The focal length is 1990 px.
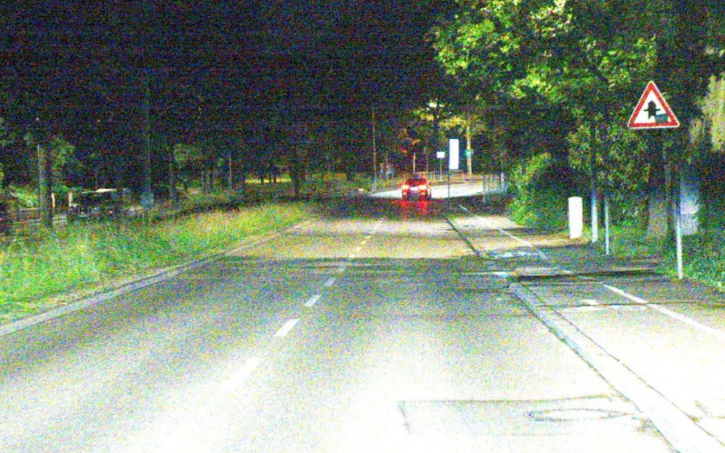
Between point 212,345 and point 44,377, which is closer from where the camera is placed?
point 44,377

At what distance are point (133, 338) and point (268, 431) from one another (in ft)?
29.5

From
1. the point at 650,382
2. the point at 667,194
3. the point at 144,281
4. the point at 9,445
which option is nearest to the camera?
the point at 9,445

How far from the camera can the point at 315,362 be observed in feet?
60.9

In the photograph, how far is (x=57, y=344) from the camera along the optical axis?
68.1 ft

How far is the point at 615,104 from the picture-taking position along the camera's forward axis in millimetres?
47247

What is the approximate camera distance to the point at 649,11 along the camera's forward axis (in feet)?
86.8

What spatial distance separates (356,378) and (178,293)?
48.2 feet

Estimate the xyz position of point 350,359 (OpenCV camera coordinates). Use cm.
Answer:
(-11, 126, 1902)

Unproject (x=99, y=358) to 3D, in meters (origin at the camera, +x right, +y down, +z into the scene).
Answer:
(-2.50, 1.25, 19.04)

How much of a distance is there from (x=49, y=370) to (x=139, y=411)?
3.54m

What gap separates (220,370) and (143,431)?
14.9ft

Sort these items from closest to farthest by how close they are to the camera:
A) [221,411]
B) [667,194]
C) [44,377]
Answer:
[221,411] < [44,377] < [667,194]

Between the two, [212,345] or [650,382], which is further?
[212,345]

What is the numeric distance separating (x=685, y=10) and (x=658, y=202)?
29342 millimetres

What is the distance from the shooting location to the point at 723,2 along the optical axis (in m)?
24.7

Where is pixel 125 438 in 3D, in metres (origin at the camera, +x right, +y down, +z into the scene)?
(-1.51, 1.34, 12.74)

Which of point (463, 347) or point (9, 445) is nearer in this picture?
point (9, 445)

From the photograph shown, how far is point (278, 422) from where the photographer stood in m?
13.6

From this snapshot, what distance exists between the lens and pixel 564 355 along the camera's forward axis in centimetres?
1942

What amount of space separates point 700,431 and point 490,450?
4.24 ft

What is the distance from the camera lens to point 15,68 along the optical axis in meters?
67.2

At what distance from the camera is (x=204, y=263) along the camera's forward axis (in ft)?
136
